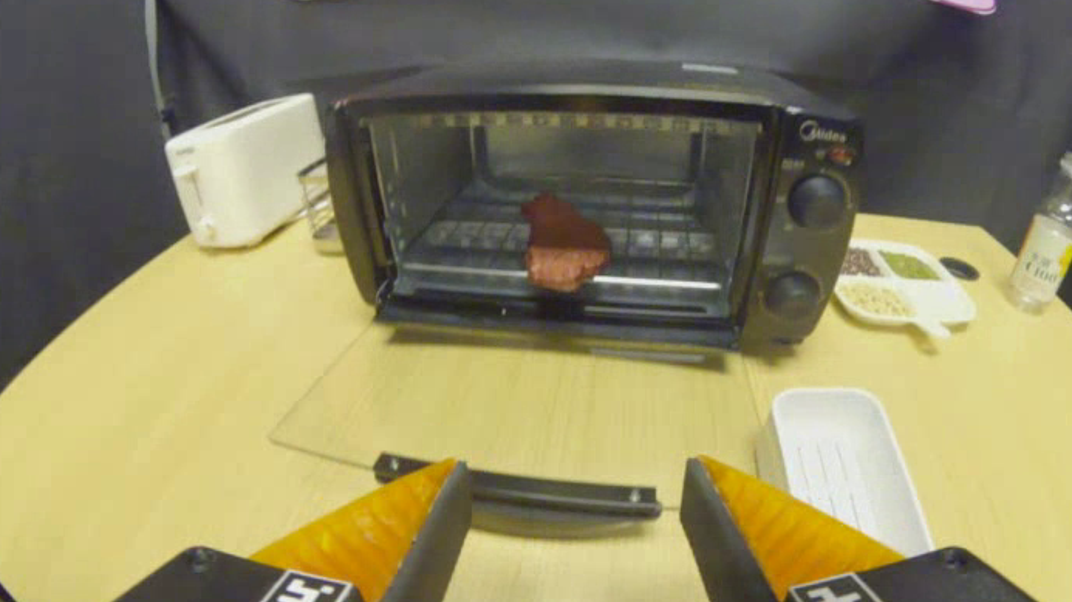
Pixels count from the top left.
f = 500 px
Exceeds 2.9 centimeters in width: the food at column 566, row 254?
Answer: Yes.
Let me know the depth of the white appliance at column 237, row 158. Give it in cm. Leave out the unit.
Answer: 44.3
